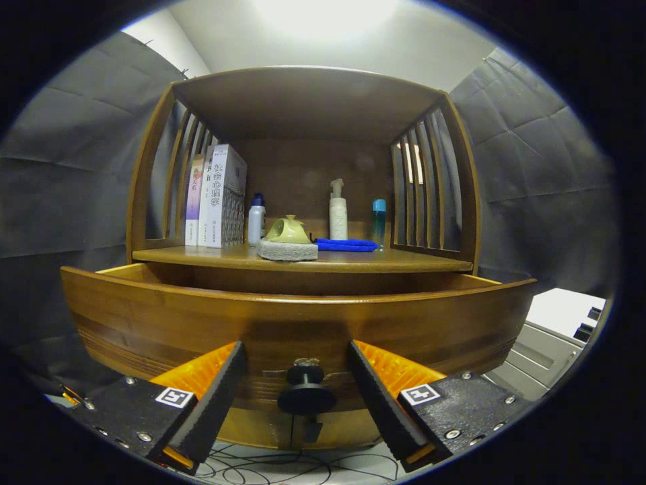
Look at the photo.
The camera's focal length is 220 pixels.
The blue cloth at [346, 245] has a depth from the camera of 45.2 cm.
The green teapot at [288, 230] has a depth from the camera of 27.6 cm.
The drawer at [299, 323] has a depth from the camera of 13.8 cm.
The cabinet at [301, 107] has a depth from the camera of 40.8 cm.
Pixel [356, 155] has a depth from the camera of 60.9 cm.
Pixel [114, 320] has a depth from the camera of 12.1 cm.
